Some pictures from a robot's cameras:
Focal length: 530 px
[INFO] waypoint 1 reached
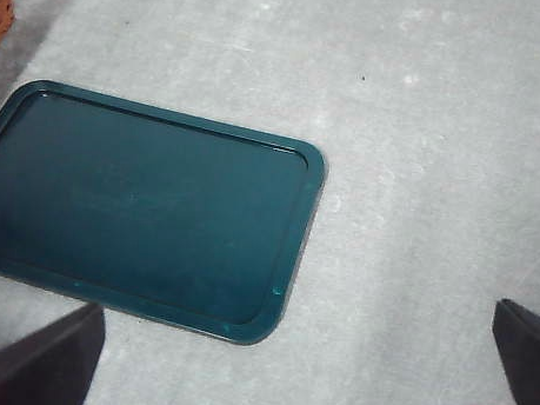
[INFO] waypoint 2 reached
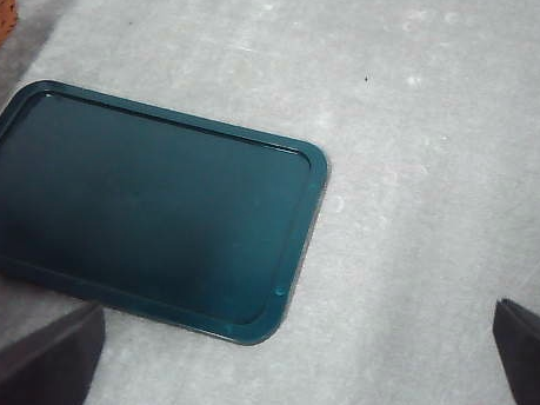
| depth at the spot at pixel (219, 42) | 0.486 m. |
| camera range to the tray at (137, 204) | 0.406 m. |
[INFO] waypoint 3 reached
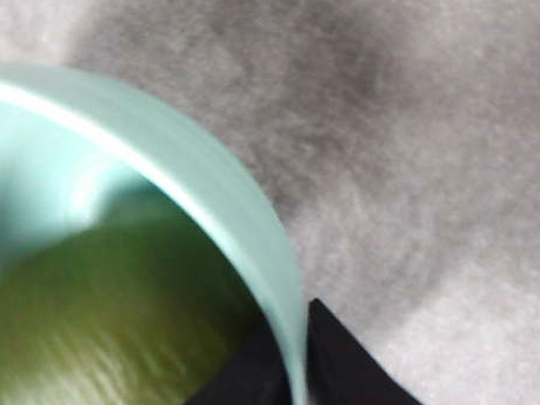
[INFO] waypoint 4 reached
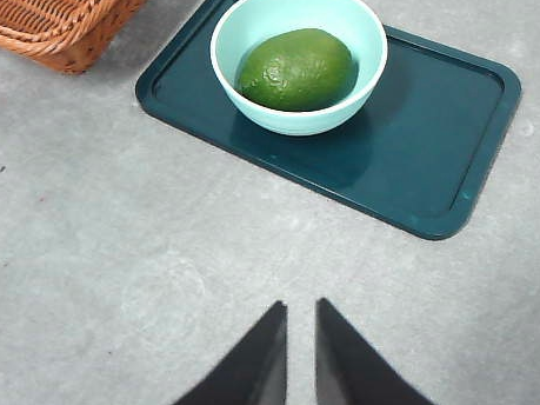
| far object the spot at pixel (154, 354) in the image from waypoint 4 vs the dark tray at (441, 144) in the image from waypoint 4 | The dark tray at (441, 144) in the image from waypoint 4. |
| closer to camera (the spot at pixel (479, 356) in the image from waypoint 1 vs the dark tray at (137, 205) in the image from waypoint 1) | The spot at pixel (479, 356) in the image from waypoint 1. |
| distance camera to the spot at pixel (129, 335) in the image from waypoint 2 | 0.363 m. |
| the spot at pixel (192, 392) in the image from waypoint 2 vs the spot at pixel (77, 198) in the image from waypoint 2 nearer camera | The spot at pixel (192, 392) in the image from waypoint 2. |
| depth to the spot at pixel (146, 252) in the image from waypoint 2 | 0.386 m. |
